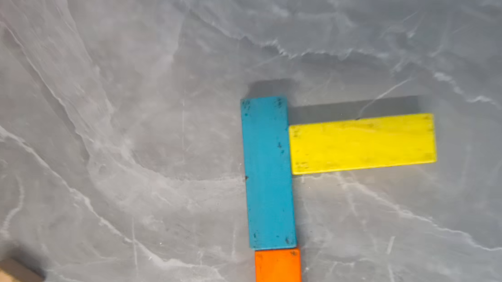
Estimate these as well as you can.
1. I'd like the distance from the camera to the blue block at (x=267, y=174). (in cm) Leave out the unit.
19
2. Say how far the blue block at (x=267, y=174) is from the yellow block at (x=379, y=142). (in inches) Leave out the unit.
3
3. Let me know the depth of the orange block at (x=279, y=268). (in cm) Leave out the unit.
19
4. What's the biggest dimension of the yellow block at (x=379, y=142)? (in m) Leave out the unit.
0.09
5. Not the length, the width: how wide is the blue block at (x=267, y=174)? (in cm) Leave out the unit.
3
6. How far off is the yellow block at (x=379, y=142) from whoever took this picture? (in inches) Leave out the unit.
8
